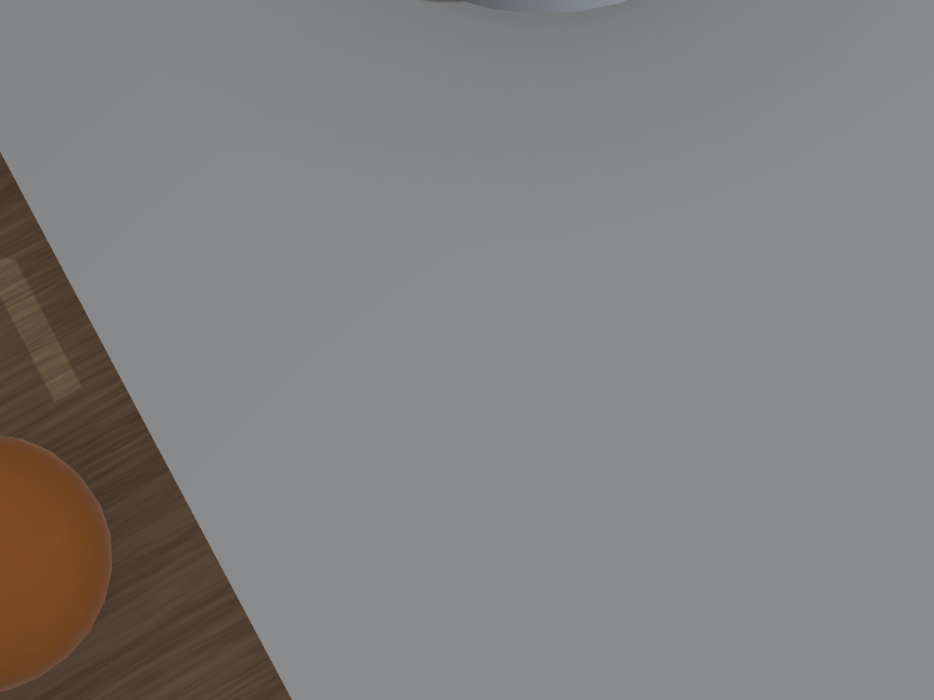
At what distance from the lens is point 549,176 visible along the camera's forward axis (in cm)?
26.0

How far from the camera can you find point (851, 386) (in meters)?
0.25

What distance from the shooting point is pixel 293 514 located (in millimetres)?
242

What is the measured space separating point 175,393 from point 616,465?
6.8 centimetres

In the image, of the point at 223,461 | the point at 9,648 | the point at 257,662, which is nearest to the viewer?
the point at 223,461

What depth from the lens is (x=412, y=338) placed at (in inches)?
9.87

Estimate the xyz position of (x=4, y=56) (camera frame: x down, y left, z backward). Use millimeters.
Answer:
(-48, 76, -265)

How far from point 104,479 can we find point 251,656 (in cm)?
8.1

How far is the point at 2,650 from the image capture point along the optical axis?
1.587 feet

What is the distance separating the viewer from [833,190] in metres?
0.26

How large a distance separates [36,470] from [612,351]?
0.965 ft

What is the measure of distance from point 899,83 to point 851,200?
2.3 centimetres

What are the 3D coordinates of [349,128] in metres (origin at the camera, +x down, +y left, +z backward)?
(-0.036, 0.019, -0.262)

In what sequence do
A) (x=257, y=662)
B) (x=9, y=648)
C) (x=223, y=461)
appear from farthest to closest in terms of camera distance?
(x=257, y=662) > (x=9, y=648) > (x=223, y=461)

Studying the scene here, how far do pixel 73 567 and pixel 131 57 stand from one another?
26.2 centimetres

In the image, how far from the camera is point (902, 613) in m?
0.24

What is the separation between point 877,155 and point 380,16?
8.4 cm

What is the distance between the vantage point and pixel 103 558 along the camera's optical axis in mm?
508

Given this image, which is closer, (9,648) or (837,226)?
(837,226)

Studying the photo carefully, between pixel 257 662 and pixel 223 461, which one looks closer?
pixel 223 461

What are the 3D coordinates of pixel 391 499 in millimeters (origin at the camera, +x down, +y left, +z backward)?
(22, 11, -243)

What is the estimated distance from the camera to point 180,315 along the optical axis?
25.1 cm

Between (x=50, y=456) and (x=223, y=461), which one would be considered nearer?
(x=223, y=461)
